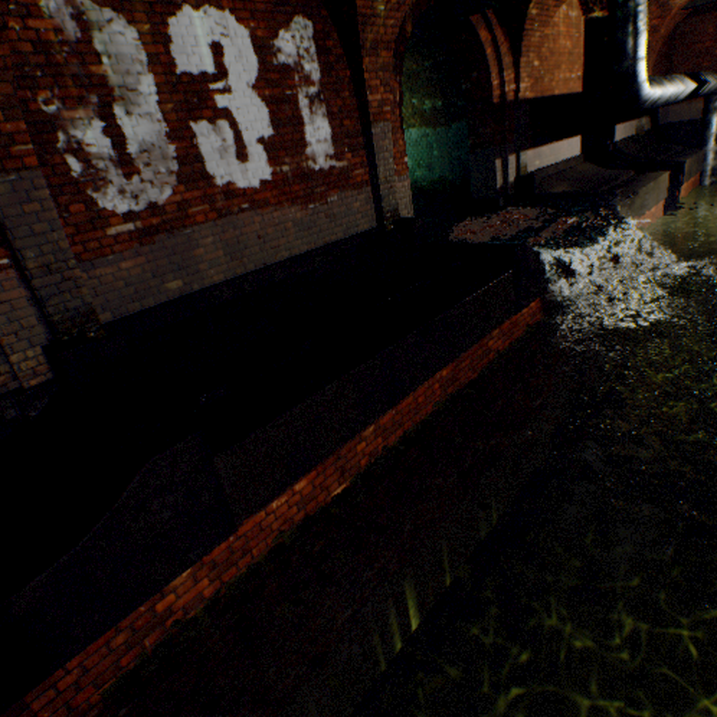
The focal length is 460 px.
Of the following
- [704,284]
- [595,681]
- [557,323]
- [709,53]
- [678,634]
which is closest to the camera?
[595,681]

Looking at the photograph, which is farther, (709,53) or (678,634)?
(709,53)

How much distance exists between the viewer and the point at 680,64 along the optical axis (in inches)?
742

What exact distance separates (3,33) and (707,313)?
1824cm

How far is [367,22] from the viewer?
6.27 meters

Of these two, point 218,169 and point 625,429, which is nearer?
point 218,169

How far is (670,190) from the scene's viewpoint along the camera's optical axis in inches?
505

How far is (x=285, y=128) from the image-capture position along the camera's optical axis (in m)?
6.16

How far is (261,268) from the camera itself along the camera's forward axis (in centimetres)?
622

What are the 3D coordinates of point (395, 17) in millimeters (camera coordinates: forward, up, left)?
(6576, 4928, -541)

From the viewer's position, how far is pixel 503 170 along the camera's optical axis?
1051cm

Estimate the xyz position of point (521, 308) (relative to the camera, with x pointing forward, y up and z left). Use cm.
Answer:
(704, 77, -253)

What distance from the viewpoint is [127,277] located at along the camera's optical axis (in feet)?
16.6

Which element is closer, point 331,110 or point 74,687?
point 74,687

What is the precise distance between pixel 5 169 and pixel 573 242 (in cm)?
897

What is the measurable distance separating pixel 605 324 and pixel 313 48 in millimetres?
8549

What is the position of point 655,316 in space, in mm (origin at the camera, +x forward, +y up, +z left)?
(14091, 1324, -9248)

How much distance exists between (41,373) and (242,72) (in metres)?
4.13

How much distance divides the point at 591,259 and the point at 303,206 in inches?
240

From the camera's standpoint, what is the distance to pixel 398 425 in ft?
17.6

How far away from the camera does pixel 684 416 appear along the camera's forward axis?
35.3 feet

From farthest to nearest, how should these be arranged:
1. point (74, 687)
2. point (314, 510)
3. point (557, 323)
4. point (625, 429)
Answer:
point (625, 429) → point (557, 323) → point (314, 510) → point (74, 687)

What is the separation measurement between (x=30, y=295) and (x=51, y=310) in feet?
0.81
